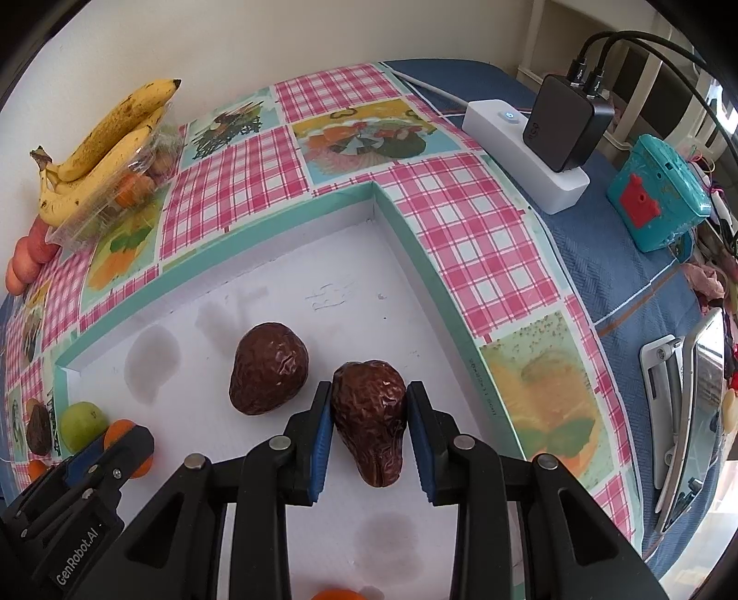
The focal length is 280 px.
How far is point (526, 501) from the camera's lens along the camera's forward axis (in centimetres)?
5.8

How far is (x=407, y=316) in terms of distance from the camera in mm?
141

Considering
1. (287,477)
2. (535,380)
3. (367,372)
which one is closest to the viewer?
(287,477)

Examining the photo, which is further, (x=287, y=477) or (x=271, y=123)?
(x=271, y=123)

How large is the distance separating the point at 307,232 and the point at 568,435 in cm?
18.6

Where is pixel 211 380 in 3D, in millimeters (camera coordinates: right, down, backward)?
(-87, 35, -137)

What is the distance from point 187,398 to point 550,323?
0.699 feet

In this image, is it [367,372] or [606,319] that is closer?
[367,372]

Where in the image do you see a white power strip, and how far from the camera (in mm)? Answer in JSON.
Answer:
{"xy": [526, 155], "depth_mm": 154}

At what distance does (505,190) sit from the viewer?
0.532 feet

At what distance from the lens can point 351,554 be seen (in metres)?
0.105

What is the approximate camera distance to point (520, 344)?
138 millimetres

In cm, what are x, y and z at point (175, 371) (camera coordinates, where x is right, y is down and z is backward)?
(-11.6, 3.2, -13.9)

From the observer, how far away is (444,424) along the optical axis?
0.282 ft

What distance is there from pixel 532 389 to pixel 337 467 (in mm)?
107

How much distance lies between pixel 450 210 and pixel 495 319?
0.071m

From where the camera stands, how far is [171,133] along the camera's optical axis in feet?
0.621

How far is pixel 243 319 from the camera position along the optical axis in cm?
14.7
